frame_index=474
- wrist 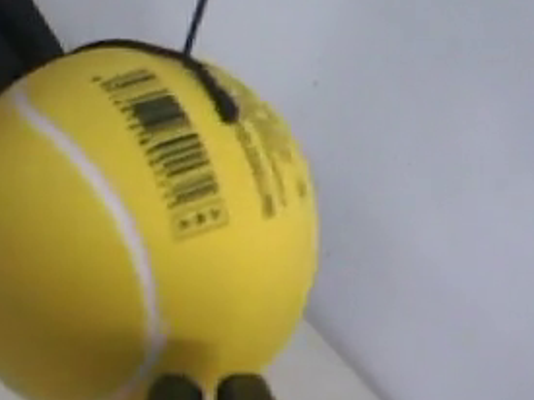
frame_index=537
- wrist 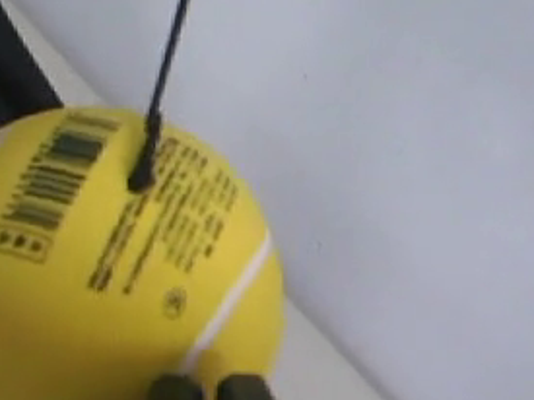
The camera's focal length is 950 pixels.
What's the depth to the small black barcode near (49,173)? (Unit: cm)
11.4cm.
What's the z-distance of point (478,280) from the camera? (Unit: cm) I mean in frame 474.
37.8cm.
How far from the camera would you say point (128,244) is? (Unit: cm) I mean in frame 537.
11.2cm.
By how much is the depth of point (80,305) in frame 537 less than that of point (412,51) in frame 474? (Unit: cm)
27.8cm.
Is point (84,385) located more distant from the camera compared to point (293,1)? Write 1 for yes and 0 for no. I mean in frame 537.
0
